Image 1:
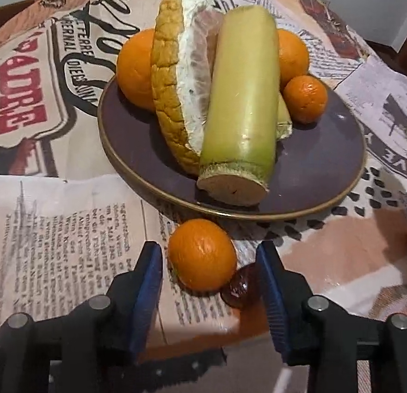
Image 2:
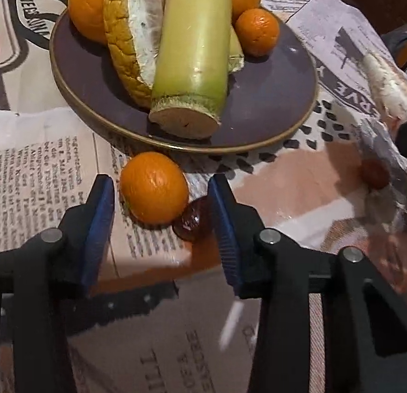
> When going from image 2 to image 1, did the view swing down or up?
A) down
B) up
B) up
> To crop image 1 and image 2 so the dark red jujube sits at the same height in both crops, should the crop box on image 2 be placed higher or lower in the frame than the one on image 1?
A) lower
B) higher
B) higher
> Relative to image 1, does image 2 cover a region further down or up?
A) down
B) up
A) down
